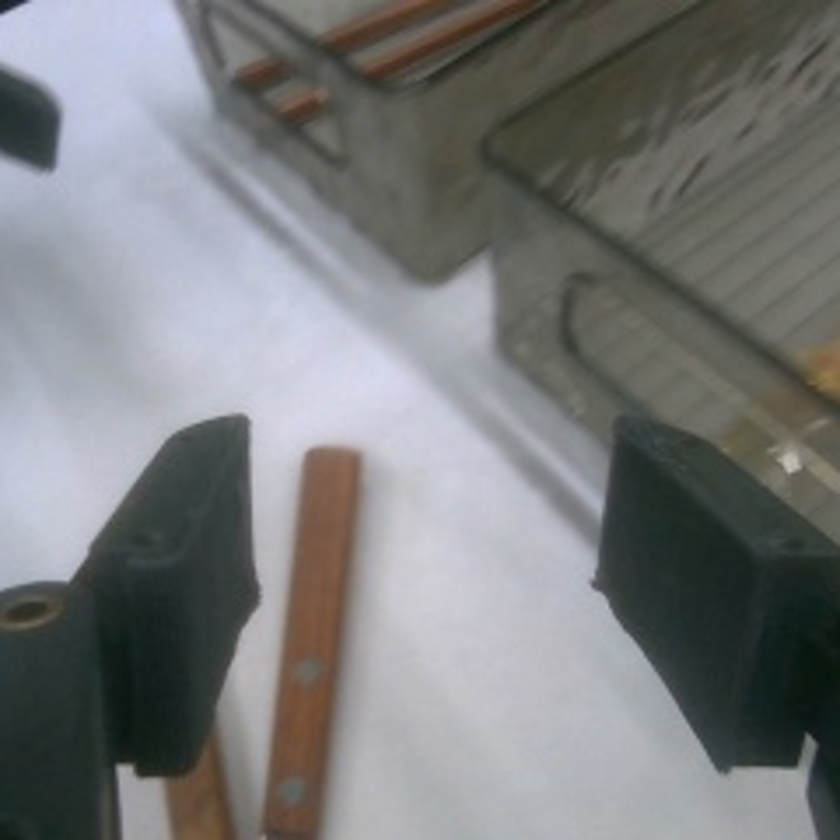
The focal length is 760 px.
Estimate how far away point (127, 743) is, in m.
0.070
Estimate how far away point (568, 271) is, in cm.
17.5
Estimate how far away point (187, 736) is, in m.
0.072
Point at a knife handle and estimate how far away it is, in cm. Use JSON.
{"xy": [309, 638], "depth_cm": 19.0}
